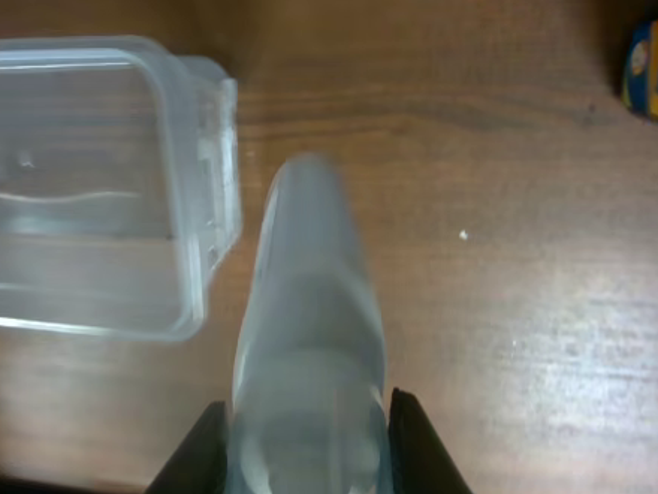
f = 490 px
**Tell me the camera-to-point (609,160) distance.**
approximately 26.4cm

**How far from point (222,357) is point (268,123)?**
approximately 17.3cm

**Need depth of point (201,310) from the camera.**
approximately 22.0cm

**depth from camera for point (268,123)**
approximately 27.9cm

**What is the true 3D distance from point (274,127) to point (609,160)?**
approximately 17.8cm

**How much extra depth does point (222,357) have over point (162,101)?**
approximately 16.9cm

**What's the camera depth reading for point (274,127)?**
approximately 28.0cm

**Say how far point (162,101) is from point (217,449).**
approximately 14.7cm

